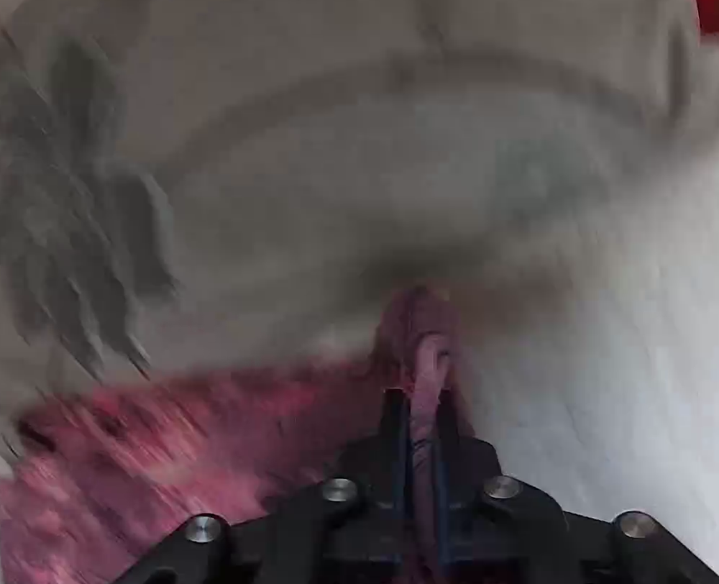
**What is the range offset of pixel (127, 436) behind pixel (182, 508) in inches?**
1.0

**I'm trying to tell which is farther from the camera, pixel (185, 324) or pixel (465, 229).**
pixel (185, 324)

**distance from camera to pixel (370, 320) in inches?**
6.9

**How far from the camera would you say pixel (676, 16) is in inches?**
4.1

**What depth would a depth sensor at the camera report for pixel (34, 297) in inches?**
7.6

